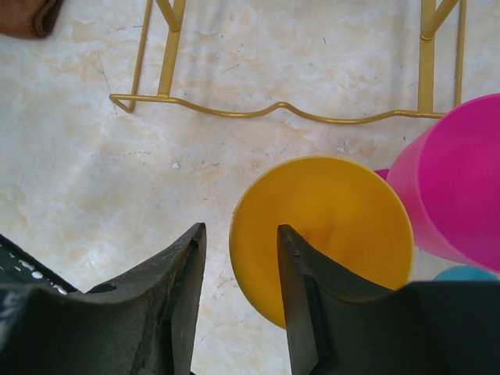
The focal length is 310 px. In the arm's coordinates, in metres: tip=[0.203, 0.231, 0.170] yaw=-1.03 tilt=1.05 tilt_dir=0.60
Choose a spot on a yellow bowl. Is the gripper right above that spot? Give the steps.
Yellow bowl: pixel (336, 202)
Spot straight below the gripper: (242, 231)
Gap right in the picture ≈ 0.049 m
Gap up in the picture ≈ 0.015 m
Picture right, in the arm's axes = (cos(yaw), sin(yaw)) = (cos(-1.03), sin(-1.03)) = (0.515, -0.857)
Picture up, in the arm's axes = (-sin(yaw), cos(yaw)) = (0.857, 0.515)
Move = gap right × picture right + gap up × picture up = 0.049 × (0.515, -0.857) + 0.015 × (0.857, 0.515) = (0.038, -0.034) m
Goal = tip + move = (0.203, 0.231) + (0.038, -0.034) = (0.241, 0.197) m
Distance to move = √(0.038² + (-0.034)²) = 0.051 m
Lined up (within 0.02 m)? 0.051 ≥ 0.02, so no
